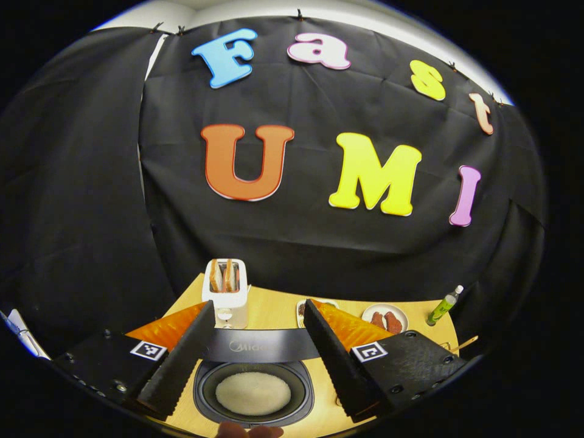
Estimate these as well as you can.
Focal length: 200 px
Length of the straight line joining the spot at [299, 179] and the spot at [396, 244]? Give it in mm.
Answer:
Looks like 467 millimetres.
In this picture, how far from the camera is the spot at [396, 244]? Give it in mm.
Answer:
Approximately 678 millimetres.
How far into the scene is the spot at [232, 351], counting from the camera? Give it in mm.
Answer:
107 millimetres or so.
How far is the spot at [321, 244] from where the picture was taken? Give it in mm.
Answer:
Around 695 millimetres.
